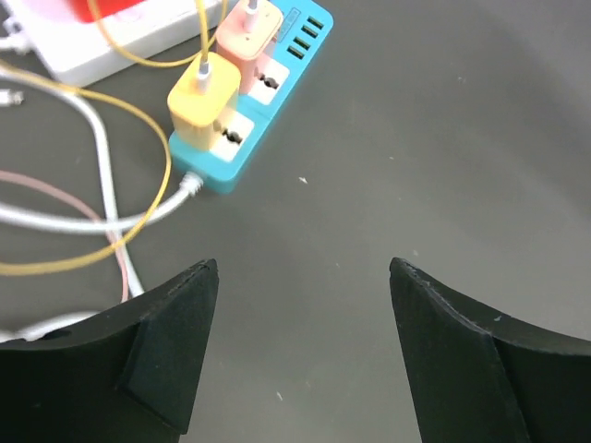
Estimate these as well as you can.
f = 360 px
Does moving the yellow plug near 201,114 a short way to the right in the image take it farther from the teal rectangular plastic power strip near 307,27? no
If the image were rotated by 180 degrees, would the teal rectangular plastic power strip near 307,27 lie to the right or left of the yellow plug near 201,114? left
